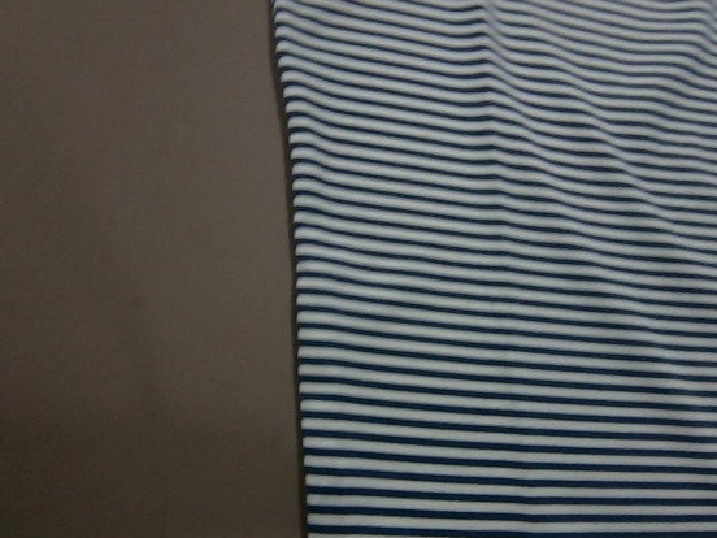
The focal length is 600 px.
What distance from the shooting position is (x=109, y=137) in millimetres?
210

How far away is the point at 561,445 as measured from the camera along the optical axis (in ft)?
0.754

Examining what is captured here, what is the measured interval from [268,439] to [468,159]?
0.133 metres

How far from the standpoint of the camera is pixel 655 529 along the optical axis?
23.3 centimetres

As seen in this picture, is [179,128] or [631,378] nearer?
[179,128]

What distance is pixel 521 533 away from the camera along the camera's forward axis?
0.716ft

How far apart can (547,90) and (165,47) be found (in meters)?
0.157

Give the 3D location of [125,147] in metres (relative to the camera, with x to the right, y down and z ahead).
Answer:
(-0.082, -0.043, 0.210)

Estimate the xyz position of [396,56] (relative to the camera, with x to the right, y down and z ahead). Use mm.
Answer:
(16, -86, 247)

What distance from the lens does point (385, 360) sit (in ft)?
0.718

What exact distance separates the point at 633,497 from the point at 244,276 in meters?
0.170

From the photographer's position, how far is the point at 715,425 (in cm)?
24.9

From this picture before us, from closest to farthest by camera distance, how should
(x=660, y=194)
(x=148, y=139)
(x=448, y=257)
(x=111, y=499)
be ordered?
(x=111, y=499)
(x=148, y=139)
(x=448, y=257)
(x=660, y=194)

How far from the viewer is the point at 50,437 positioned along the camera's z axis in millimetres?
186

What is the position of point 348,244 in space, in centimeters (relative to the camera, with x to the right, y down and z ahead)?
(-0.4, -0.9, 22.4)

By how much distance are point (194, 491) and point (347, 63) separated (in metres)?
0.167

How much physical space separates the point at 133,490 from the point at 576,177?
0.679 feet

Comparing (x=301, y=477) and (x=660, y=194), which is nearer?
(x=301, y=477)

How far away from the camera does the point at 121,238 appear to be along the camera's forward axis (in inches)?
8.03

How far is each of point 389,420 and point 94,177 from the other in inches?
5.23

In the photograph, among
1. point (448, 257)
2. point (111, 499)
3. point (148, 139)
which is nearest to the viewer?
point (111, 499)

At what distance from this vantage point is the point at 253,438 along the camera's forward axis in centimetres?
20.2
